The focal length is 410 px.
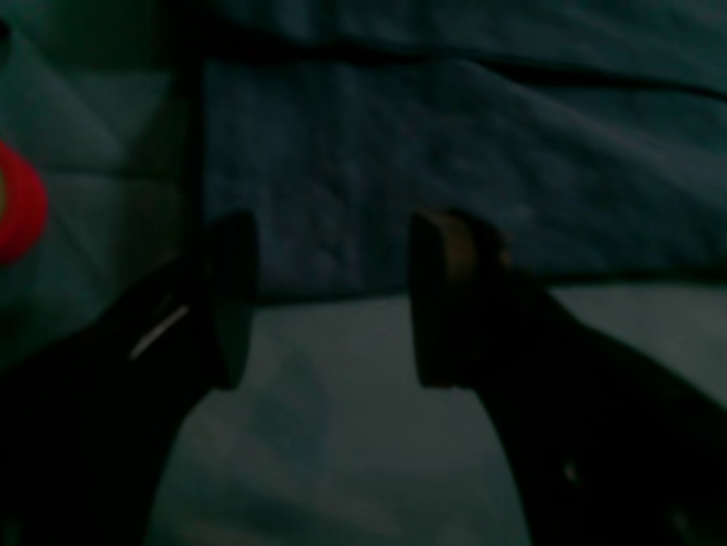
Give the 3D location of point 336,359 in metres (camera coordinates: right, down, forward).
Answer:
(-0.011, 0.034, 0.161)

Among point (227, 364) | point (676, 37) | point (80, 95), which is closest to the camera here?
point (227, 364)

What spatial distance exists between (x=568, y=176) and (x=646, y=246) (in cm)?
4.7

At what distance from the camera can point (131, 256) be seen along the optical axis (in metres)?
0.146

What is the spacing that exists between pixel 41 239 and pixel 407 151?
14.1 centimetres

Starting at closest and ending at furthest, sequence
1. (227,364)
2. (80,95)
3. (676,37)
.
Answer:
1. (227,364)
2. (80,95)
3. (676,37)

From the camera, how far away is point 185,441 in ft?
0.476

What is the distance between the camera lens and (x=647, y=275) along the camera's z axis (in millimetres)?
198

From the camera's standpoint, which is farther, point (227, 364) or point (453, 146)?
point (453, 146)

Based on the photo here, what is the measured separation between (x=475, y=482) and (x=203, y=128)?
0.177 m

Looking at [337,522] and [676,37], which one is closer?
[337,522]

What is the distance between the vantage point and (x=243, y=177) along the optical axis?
6.16 inches

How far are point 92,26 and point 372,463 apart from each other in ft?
0.648

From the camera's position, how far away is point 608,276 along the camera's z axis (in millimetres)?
193

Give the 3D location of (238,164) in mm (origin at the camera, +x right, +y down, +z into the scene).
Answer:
(-48, -42, 157)

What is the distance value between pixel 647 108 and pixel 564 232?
0.083 m

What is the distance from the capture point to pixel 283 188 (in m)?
0.160

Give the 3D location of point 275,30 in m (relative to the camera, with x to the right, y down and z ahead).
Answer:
(-0.035, -0.095, 0.160)

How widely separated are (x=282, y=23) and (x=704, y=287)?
229 mm

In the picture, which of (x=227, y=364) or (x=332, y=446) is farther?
(x=332, y=446)

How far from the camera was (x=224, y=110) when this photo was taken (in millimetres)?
156

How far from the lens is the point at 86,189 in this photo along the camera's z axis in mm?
145

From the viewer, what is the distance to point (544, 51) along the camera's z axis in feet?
0.629
